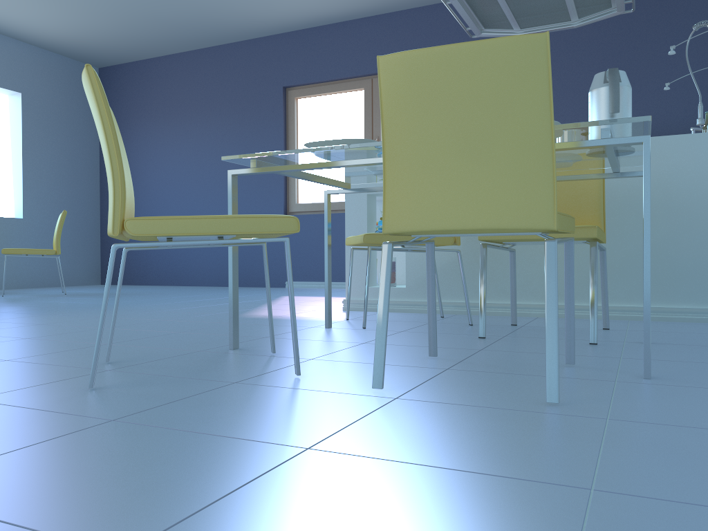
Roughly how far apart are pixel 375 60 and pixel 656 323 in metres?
3.84

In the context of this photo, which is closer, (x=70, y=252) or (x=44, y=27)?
(x=44, y=27)

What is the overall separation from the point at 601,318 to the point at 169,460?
233cm

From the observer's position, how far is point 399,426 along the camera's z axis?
101 cm

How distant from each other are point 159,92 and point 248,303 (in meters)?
3.82

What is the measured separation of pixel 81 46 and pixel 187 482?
6.68 m

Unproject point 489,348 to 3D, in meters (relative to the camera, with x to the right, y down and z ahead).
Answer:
(0.42, 0.25, 1.89)

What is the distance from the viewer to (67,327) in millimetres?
2562

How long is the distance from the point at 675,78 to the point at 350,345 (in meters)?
3.90

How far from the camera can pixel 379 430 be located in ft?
3.25

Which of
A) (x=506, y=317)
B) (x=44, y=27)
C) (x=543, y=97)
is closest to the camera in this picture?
(x=543, y=97)

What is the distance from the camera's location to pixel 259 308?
3478mm

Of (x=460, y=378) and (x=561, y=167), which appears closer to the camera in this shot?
(x=460, y=378)

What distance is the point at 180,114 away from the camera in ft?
21.6

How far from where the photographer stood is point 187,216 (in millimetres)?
1368

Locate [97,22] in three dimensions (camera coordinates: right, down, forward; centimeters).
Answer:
(-239, -227, 572)

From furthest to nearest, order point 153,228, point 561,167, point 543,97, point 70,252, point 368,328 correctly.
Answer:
point 70,252
point 368,328
point 561,167
point 153,228
point 543,97

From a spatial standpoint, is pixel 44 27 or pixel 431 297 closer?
pixel 431 297

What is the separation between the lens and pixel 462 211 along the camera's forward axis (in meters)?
1.24

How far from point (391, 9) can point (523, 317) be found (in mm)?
3633

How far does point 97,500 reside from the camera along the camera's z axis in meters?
0.71

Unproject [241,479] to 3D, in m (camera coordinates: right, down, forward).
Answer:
(-0.14, 0.27, 0.77)

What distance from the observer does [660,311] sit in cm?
264
